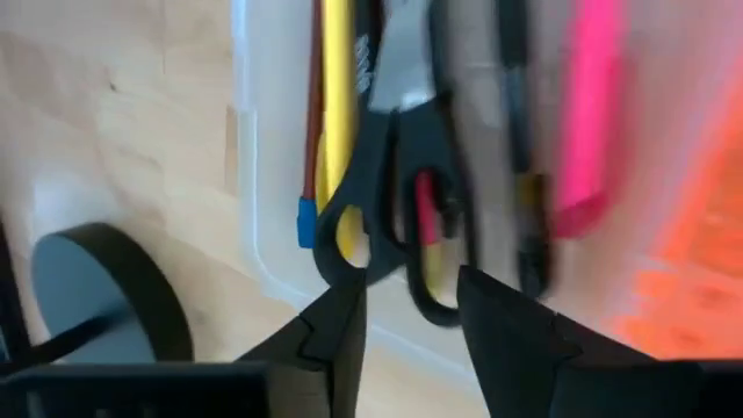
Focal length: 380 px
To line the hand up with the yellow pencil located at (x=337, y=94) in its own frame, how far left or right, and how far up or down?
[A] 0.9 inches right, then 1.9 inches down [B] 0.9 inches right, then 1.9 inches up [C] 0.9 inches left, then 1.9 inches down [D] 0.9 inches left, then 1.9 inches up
D
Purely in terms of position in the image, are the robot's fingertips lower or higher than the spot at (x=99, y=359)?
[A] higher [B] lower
A
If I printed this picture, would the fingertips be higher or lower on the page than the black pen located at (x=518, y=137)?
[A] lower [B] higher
A
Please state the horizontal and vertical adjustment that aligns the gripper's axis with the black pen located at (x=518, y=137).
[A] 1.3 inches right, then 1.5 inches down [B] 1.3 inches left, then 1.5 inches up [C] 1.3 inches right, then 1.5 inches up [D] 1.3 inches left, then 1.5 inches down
C
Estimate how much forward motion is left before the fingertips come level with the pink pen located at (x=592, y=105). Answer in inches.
0.6 inches
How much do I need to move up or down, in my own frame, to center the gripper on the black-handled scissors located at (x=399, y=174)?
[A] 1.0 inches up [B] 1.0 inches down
A
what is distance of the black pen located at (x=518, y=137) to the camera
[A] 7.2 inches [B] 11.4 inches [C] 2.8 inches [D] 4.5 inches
D
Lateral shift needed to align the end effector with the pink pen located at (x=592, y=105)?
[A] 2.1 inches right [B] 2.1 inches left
A
